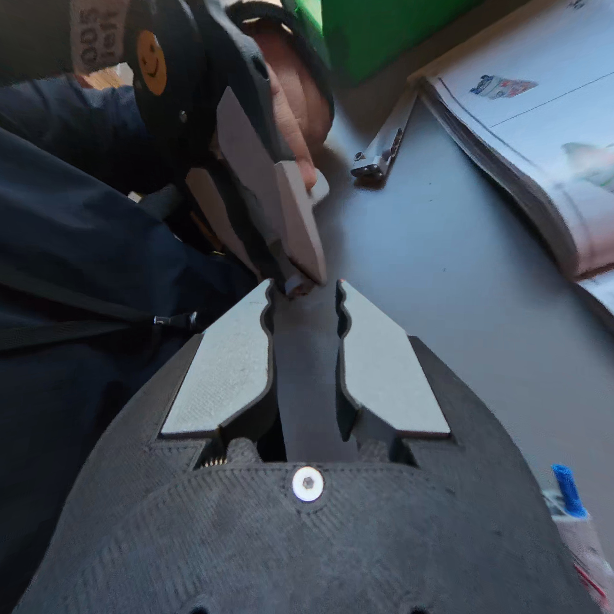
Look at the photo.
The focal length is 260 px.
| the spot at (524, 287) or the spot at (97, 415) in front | The spot at (524, 287). |
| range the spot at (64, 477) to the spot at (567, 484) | 28.6 cm. |
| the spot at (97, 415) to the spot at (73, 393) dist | 2.4 cm. |
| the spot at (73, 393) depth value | 19.7 cm. |
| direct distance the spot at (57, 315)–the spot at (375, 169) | 27.2 cm. |
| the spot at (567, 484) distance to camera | 9.6 cm. |
